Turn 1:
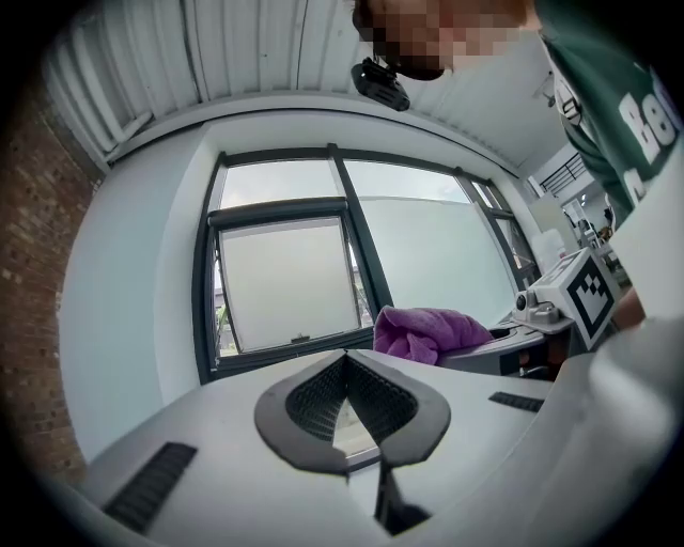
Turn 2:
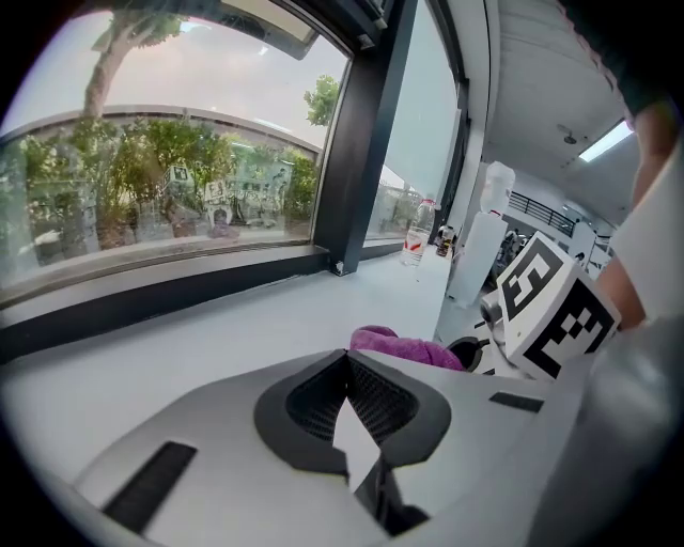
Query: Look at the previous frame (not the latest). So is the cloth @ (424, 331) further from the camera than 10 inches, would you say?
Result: No.
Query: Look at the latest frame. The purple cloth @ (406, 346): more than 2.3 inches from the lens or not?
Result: Yes.
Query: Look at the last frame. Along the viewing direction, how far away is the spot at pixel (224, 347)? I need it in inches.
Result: Around 6.2 inches.
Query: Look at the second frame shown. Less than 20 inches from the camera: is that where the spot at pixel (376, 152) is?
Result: Yes.
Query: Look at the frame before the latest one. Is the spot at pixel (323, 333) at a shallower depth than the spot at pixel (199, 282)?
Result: No.
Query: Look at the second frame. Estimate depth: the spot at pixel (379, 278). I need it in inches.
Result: Maybe 17.9 inches.
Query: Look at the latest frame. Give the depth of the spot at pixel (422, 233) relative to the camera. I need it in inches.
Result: About 23.1 inches.
